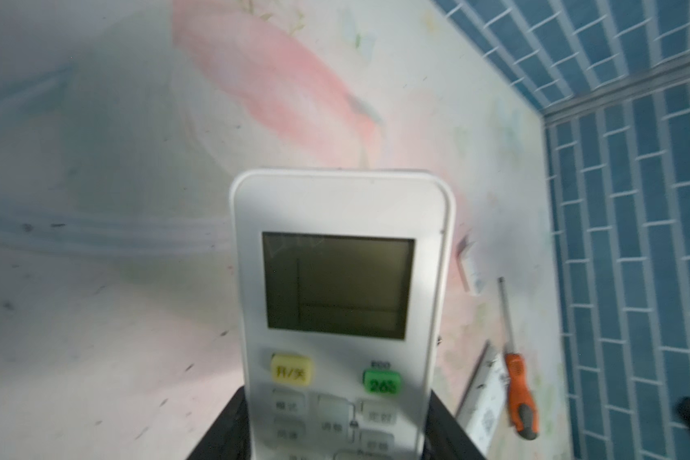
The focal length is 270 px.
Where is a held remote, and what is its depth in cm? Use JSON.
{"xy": [342, 309], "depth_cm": 7.1}
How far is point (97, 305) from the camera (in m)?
0.127
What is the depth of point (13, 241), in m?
0.113
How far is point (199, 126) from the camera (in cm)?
16.3
